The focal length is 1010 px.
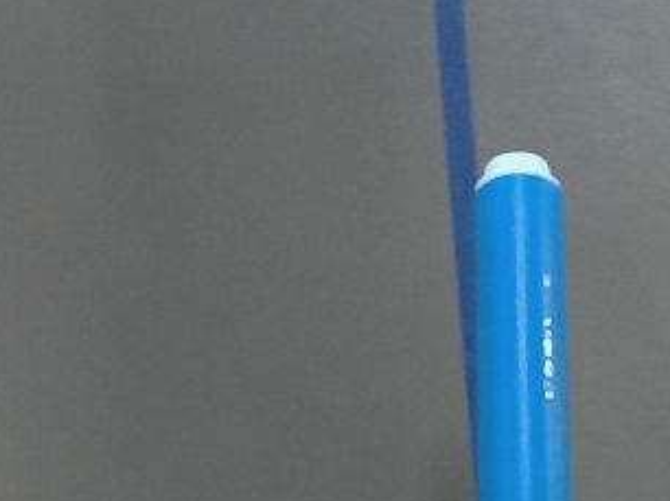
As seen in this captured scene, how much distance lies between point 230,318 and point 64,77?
0.373 ft

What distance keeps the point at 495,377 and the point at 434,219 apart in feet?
0.69

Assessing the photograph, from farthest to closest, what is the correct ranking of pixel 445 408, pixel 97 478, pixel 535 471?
pixel 97 478 → pixel 445 408 → pixel 535 471

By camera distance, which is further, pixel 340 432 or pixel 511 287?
pixel 340 432

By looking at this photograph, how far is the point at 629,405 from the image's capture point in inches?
13.50

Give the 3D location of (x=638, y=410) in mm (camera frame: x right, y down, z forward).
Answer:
(106, 56, 342)

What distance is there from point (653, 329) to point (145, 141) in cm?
20.0

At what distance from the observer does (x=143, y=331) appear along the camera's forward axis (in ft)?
1.26

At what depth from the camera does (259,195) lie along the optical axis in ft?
1.25

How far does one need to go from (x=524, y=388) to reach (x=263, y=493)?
22.8 centimetres

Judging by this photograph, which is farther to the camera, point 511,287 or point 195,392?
point 195,392

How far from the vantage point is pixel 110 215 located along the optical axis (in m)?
0.39

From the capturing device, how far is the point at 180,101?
15.43 inches

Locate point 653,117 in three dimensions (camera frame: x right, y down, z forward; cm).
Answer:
(11.4, -4.8, 35.6)

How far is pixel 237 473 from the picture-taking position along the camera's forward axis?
368mm

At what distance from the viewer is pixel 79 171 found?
1.300 ft

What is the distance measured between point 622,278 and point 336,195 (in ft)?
0.36

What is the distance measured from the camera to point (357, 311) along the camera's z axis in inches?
14.45

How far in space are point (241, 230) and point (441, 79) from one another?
9.2 cm

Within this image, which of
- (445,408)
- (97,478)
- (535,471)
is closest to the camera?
(535,471)

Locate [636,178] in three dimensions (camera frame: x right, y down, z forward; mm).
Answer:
(107, -26, 354)

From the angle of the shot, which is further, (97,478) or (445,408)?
(97,478)

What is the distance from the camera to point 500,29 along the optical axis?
1.220ft
